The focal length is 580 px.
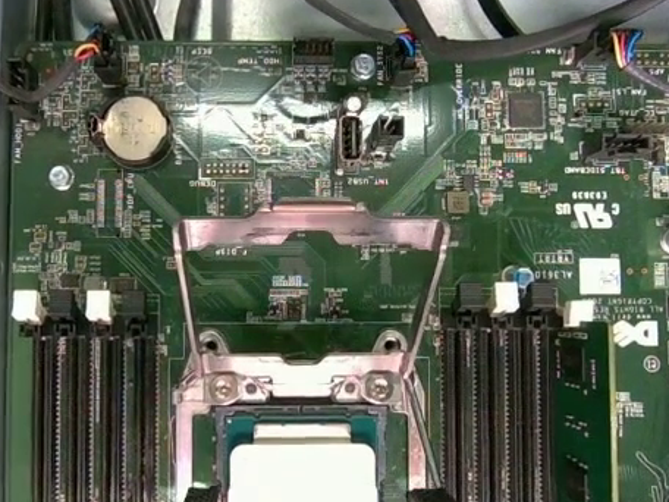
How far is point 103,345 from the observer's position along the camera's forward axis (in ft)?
0.55

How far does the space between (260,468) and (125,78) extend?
127mm

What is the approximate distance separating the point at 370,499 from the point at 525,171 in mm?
112

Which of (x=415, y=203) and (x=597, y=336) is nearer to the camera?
(x=597, y=336)

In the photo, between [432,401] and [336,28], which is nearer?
[432,401]

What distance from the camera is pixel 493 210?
18.8 cm

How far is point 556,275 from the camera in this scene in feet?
0.62

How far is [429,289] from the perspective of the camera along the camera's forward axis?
0.603ft

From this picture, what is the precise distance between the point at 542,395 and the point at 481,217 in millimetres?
57

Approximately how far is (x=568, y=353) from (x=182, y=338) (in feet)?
0.37

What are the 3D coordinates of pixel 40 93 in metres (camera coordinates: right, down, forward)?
(-0.086, -0.046, 0.164)

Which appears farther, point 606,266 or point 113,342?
point 606,266

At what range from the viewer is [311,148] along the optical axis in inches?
7.26

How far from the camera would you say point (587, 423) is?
16.2 centimetres

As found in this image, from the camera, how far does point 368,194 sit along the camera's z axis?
0.606 feet

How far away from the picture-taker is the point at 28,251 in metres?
0.17

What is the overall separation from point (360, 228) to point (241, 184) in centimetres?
4.0

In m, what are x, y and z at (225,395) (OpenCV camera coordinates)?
(-0.032, 0.043, 0.168)

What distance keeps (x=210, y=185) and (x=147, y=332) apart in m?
0.05

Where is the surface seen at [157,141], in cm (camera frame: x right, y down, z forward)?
(-5.4, -3.3, 17.4)

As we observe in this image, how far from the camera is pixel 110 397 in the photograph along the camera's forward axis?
0.549 ft
